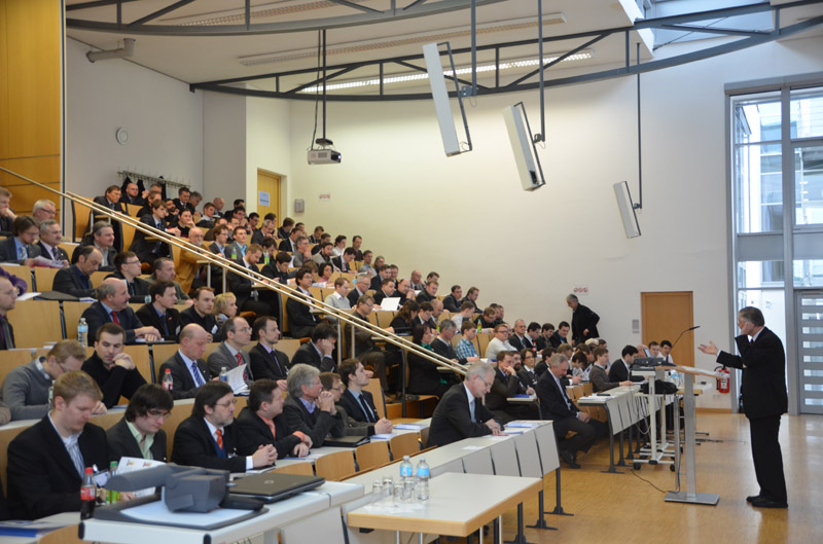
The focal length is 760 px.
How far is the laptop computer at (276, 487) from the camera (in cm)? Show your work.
Edge pixels: (228, 485), (321, 484)
Physical size ≈ 28.6 cm
Apparent size = √((321 - 228)² + (485 - 484)²) = 93 px
Depth = focal length · physical size / apparent size = 760 · 28.6 / 93 = 233.7 cm
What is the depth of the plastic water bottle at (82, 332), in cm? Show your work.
Edge pixels: (83, 317), (82, 346)
Physical size ≈ 19.6 cm
Apparent size = √((83 - 82)² + (346 - 317)²) = 29 px
Depth = focal length · physical size / apparent size = 760 · 19.6 / 29 = 513.7 cm
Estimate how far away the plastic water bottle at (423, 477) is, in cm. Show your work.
Edge pixels: (422, 458), (422, 502)
Physical size ≈ 19.2 cm
Apparent size = 502 - 458 = 44 px
Depth = focal length · physical size / apparent size = 760 · 19.2 / 44 = 331.6 cm
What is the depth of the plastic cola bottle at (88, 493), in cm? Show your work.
Edge pixels: (88, 467), (88, 518)
Physical size ≈ 15.0 cm
Apparent size = 518 - 467 = 51 px
Depth = focal length · physical size / apparent size = 760 · 15.0 / 51 = 223.5 cm
